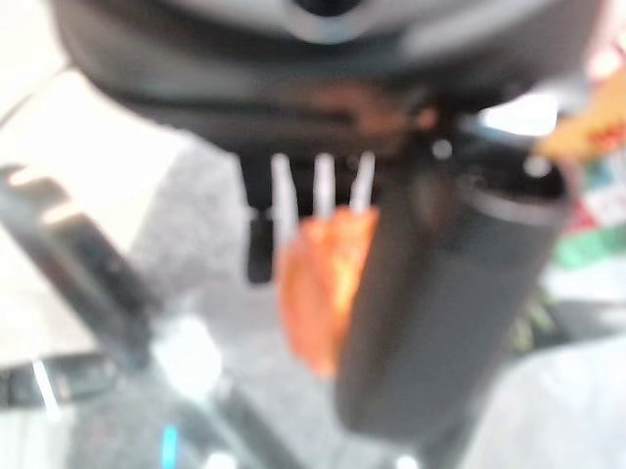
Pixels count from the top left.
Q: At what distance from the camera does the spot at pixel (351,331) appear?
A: 7.7 cm
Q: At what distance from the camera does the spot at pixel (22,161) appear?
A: 18.0 cm
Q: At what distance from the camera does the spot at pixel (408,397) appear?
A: 7.2 cm
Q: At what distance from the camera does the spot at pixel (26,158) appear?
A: 18.8 cm
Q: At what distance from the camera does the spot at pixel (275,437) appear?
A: 17.2 cm
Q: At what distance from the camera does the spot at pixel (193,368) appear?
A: 16.5 cm
